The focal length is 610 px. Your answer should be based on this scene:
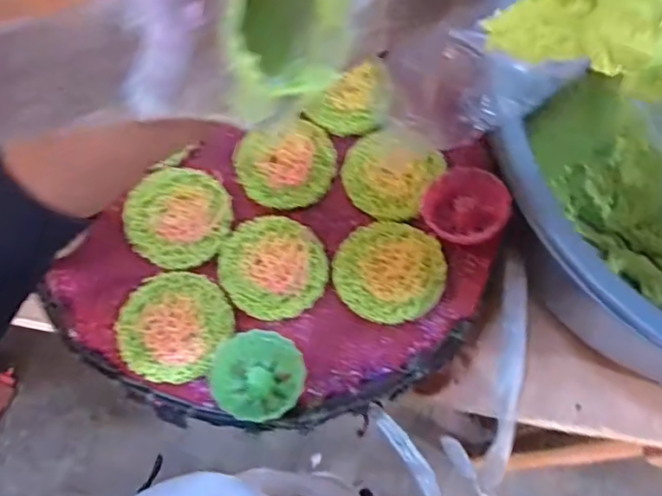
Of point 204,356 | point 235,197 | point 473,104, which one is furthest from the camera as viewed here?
point 235,197

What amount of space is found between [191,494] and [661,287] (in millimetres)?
403

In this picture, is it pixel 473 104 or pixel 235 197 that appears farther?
pixel 235 197

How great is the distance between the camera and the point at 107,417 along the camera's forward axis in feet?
4.391

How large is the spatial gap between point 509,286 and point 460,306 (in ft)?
0.205

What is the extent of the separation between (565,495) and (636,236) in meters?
0.945

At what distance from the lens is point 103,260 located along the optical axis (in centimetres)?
45.8

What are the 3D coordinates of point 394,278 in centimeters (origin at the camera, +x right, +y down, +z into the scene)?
(4.7, 2.3, 44.9)

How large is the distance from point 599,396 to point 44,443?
125.3cm

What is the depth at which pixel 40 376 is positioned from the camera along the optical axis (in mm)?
1386

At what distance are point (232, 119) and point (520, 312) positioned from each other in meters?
0.337

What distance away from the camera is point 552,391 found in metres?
0.499

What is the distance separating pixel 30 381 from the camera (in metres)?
1.384

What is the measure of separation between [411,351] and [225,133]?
227 millimetres

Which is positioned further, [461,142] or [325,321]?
[325,321]

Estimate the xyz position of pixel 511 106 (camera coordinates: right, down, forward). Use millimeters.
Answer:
(114, -89, 384)

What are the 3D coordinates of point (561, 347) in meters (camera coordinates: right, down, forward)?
(0.194, 0.084, 0.507)

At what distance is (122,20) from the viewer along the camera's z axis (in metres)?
0.160

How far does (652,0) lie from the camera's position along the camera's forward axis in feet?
0.611

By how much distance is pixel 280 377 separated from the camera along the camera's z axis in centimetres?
42.8

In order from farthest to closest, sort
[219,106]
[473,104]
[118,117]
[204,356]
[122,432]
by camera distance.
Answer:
1. [122,432]
2. [204,356]
3. [473,104]
4. [219,106]
5. [118,117]

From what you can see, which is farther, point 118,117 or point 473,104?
point 473,104

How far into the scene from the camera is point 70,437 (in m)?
1.338
